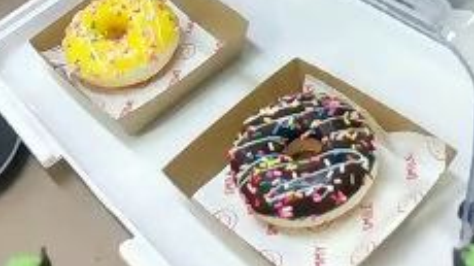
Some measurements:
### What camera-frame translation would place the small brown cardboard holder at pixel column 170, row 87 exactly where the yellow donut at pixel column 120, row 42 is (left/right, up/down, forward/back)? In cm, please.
Left: 3.9 cm, then up: 3.3 cm, then forward: 2.8 cm.

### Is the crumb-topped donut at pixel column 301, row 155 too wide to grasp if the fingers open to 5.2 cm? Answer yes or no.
Yes.

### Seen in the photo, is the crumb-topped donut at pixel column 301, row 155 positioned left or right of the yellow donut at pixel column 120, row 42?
Right.

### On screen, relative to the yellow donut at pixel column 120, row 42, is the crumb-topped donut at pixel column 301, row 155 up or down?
Down.

